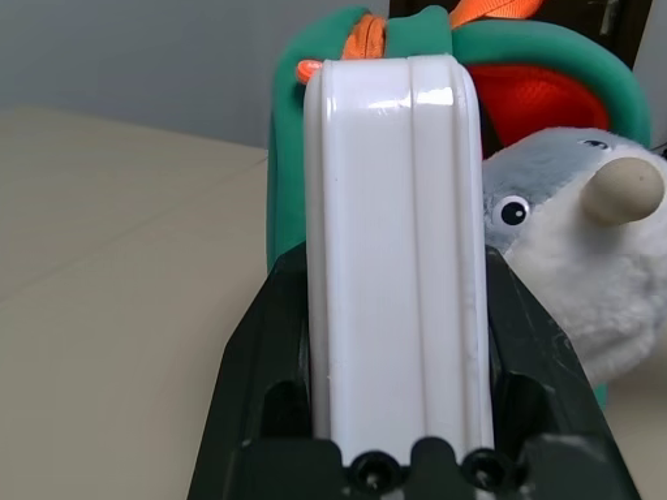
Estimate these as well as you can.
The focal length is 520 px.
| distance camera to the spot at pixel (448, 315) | 0.083 m |
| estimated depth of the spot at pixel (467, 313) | 0.083 m |
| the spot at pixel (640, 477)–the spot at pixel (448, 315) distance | 0.324 m |
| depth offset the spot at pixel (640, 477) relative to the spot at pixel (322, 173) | 0.234 m |
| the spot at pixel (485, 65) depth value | 0.191 m |
